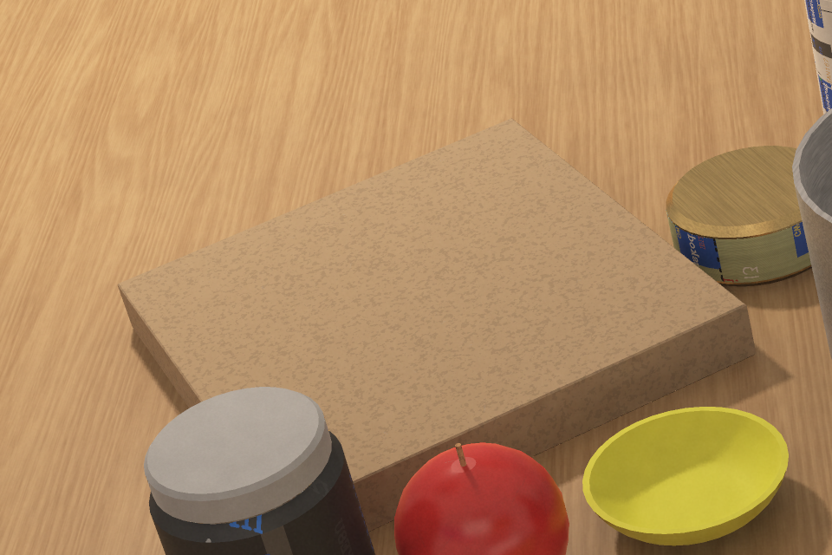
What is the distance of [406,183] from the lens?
50.31 inches

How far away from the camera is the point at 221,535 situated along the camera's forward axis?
926mm

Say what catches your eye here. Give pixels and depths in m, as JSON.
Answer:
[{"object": "bowl", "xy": [686, 474], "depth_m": 1.040}, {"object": "jar", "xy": [254, 479], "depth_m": 0.920}]

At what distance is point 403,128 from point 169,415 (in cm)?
28.6

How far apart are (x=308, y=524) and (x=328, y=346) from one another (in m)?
0.232

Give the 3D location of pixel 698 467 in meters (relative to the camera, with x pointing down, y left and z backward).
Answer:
(0.084, -0.124, -1.041)

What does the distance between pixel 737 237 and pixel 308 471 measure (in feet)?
1.010

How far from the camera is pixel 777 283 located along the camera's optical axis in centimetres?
116.1

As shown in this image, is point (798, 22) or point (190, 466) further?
point (798, 22)

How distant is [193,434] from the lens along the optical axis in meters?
0.958

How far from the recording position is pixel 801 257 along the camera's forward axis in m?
1.154

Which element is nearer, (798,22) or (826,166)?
(826,166)

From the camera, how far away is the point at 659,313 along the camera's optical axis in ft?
3.638

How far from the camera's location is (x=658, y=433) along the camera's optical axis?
1049mm

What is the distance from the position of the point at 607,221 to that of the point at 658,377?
0.406ft

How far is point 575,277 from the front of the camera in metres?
1.154

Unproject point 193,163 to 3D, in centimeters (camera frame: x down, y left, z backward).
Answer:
(-6.9, 13.4, -142.6)

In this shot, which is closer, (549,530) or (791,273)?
(549,530)
